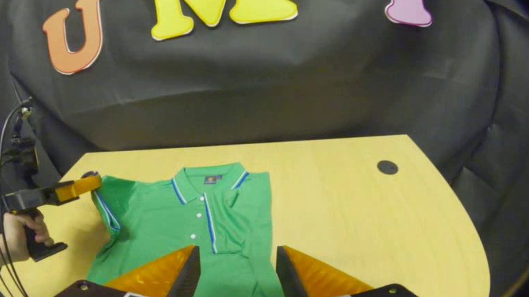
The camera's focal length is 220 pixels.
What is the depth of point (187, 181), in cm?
49.4
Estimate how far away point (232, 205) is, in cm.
42.2
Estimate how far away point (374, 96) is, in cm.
49.2
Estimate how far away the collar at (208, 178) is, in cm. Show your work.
Physical size: about 17.3 cm
Opposite edges: (173, 189), (244, 168)
Size in pixels = sqrt((244 - 173)^2 + (189 - 168)^2) = 74 px
Distance from the camera = focal length * physical size / size in pixels = 220 * 17.3 / 74 = 51.4 cm
